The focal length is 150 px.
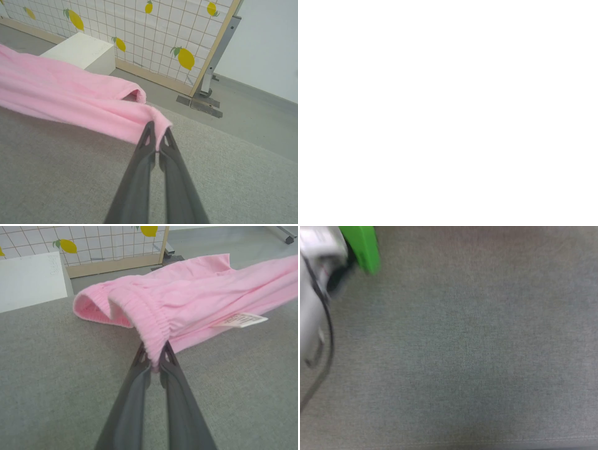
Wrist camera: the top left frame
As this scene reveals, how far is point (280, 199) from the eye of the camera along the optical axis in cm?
20.7

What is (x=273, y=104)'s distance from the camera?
2.715ft

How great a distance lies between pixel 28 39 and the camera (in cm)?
96.7

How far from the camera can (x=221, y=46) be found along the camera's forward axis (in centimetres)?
69.7

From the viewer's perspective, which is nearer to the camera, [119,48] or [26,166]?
[26,166]

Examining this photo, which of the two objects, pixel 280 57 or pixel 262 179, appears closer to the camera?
pixel 262 179

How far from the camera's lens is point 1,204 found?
6.21 inches

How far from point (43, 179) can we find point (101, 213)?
0.264 feet

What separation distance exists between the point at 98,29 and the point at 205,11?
1.678 feet

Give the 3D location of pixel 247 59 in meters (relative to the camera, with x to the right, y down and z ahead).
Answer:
(0.495, -0.260, 0.744)

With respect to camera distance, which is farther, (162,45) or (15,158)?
(162,45)

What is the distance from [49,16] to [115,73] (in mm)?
462

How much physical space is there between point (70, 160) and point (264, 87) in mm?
972

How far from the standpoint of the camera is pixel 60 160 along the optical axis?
0.641 feet

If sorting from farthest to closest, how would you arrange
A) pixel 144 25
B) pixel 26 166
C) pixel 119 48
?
1. pixel 119 48
2. pixel 144 25
3. pixel 26 166

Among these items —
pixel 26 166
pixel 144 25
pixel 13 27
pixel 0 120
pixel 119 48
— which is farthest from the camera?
pixel 13 27

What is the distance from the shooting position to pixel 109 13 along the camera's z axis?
670 millimetres

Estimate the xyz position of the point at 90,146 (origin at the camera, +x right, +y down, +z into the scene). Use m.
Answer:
(-0.081, 0.048, 0.213)

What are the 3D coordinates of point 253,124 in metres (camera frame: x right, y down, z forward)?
(0.515, 0.060, 0.734)

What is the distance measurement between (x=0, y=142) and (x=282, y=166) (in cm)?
42.8

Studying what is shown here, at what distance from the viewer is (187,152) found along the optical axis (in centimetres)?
23.1

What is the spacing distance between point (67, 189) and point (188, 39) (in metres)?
0.641

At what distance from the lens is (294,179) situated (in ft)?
0.771
